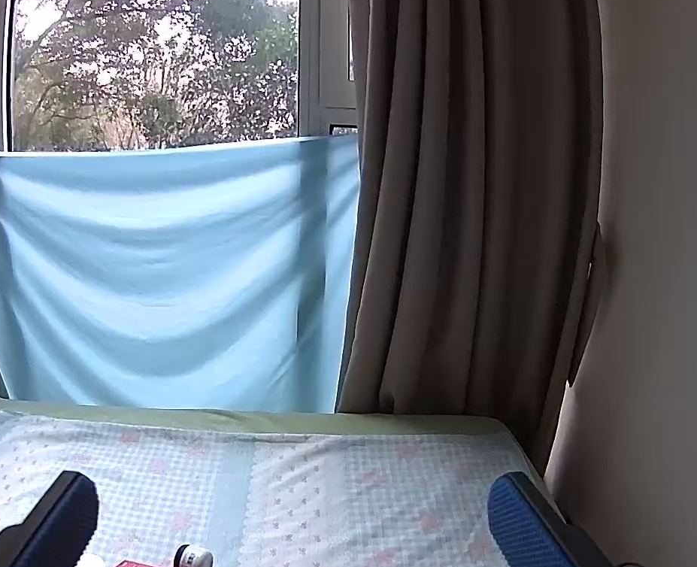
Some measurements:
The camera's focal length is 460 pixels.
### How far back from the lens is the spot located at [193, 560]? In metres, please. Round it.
0.57 metres.

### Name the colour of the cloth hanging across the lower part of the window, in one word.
Blue

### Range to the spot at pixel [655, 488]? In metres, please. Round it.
0.67 metres.

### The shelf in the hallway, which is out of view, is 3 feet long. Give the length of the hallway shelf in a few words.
3 feet

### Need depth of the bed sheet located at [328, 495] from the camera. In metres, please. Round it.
0.79 metres.

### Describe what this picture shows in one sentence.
A gripper's two fingers reach over a patterned cloth with a few small items at the near edge, in front of a window with a hanging cloth and a long curtain.

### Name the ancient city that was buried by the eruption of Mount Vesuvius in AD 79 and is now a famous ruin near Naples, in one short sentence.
The city was Pompeii.

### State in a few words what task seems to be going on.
Possibly reaching for small items

